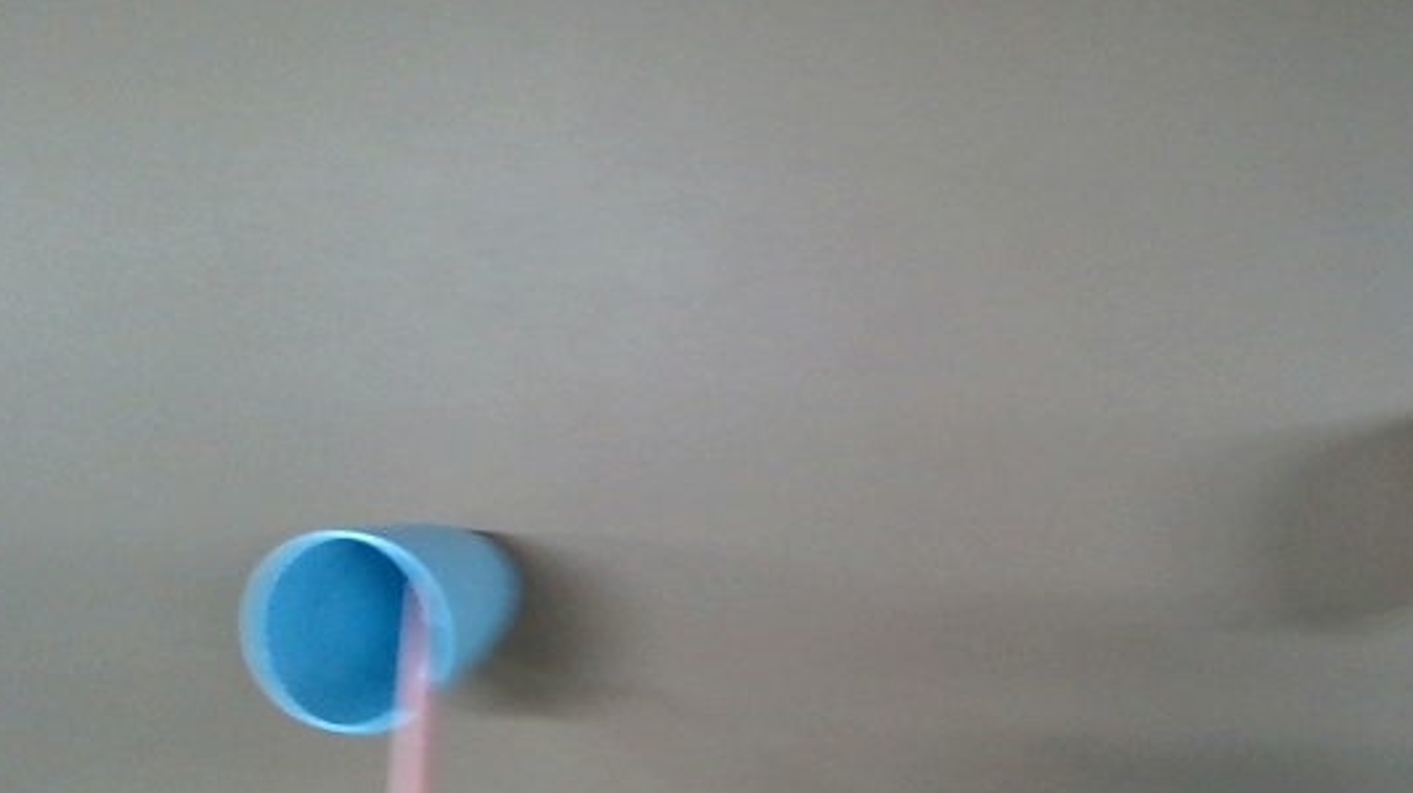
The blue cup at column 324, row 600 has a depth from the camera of 43 cm.
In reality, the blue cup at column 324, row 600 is 11 cm wide.
